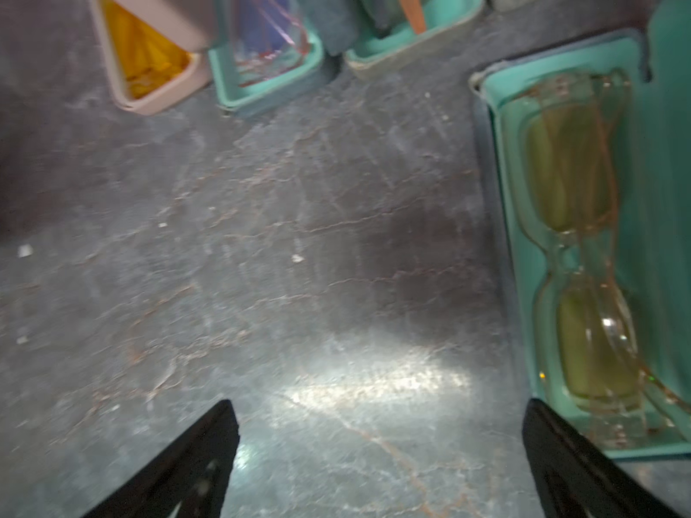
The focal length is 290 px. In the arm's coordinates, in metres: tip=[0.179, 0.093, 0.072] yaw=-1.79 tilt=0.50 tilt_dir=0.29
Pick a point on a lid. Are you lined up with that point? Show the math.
Lid: at (182, 20)
Going straight down, the gripper lands at: (409, 352)
Error right in the image: about -0.094 m
Error up in the image: about 0.144 m
Image right, in the arm's axes = (cos(yaw), sin(yaw)) = (cos(-1.79), sin(-1.79)) = (-0.217, -0.976)
Image up, in the arm's axes = (-sin(yaw), cos(yaw)) = (0.976, -0.217)
Move = error right * image right + error up * image up = -0.094 * (-0.217, -0.976) + 0.144 * (0.976, -0.217) = (0.161, 0.060) m
Goal = tip + move = (0.179, 0.093) + (0.161, 0.060) = (0.340, 0.153) m
Length of the move = sqrt(0.161^2 + 0.060^2) = 0.172 m
Lined up (within 0.02 m)? 0.172 >= 0.02, so no
